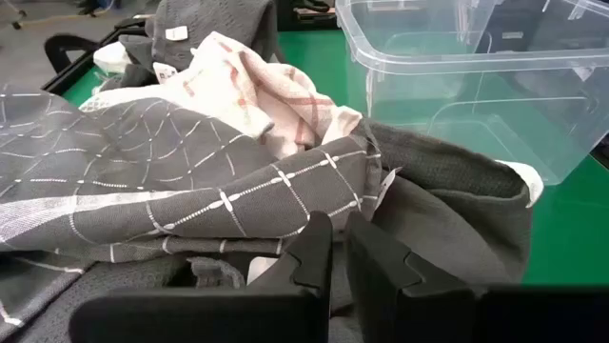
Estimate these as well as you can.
Can you tell how far the spot at (160, 180) is from the camera (centimeters)?
Answer: The spot at (160, 180) is at a depth of 22.5 centimetres.
Work out how far the spot at (565, 229) is from the camera's viewpoint. [centimeters]
Answer: In camera coordinates, the spot at (565, 229) has a depth of 28.6 centimetres.
Please identify which of the spot at (153, 117) and the spot at (398, 191) is nearest the camera.
Answer: Checking the spot at (153, 117) against the spot at (398, 191), the one with less depth is the spot at (398, 191).
Estimate the distance from the camera to the spot at (302, 55). [centimeters]
Answer: In this image, the depth of the spot at (302, 55) is roughly 58.6 centimetres.
Along the viewing direction, how far away is the spot at (450, 129) (centimeters)?
Answer: Along the camera's viewing axis, the spot at (450, 129) is 25.9 centimetres out.
From the camera, how far is the spot at (202, 196) (centimeters)?
Answer: In camera coordinates, the spot at (202, 196) has a depth of 15.7 centimetres.
Distance, the spot at (153, 117) to the spot at (398, 191) (centimeters)?
Answer: The estimated distance from the spot at (398, 191) to the spot at (153, 117) is 21.4 centimetres.
